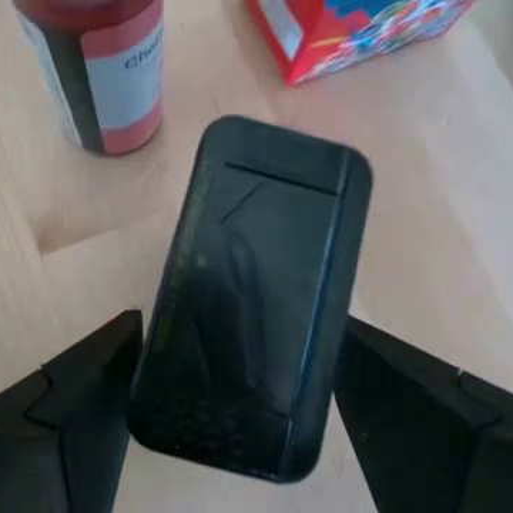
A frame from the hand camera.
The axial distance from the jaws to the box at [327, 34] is 6.3 cm.
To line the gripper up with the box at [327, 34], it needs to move 3.0 cm right.
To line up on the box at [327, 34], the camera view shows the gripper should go up.
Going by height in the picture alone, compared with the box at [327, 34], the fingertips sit lower.
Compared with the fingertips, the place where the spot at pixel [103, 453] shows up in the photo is lower.
